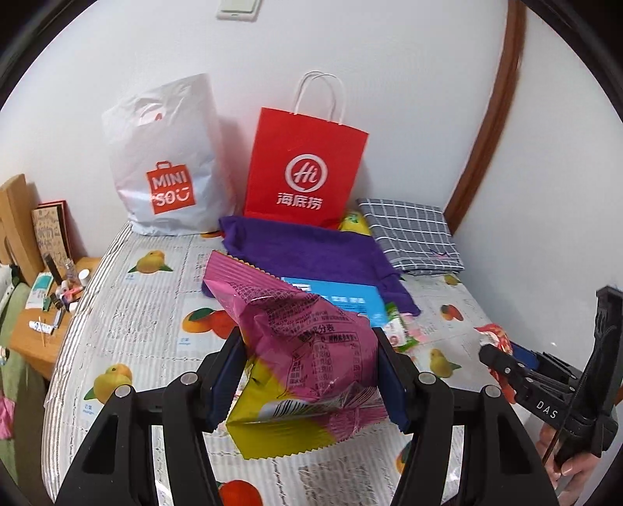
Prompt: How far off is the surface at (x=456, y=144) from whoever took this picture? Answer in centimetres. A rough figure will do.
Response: About 59 cm.

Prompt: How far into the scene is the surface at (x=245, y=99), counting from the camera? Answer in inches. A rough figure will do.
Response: About 16 in.

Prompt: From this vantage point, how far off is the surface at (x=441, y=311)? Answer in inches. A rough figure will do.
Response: About 18 in.

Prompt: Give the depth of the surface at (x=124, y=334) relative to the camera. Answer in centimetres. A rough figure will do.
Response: About 25 cm.

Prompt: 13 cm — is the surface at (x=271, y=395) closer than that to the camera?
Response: Yes.

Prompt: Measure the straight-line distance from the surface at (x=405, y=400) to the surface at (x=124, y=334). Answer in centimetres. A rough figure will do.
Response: About 34 cm.

